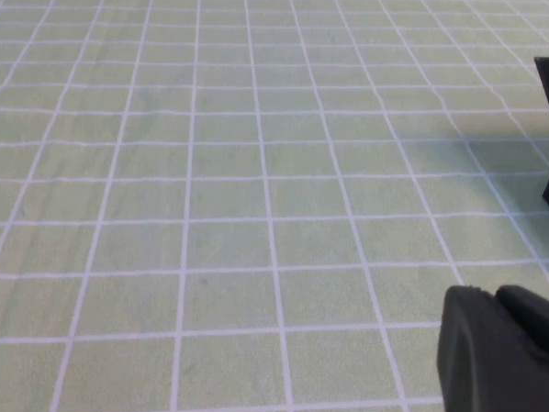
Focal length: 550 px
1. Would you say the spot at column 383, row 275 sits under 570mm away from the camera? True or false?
true
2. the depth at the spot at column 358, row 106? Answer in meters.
It's 0.426m away.
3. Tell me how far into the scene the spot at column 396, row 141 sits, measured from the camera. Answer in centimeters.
Around 39.1cm.
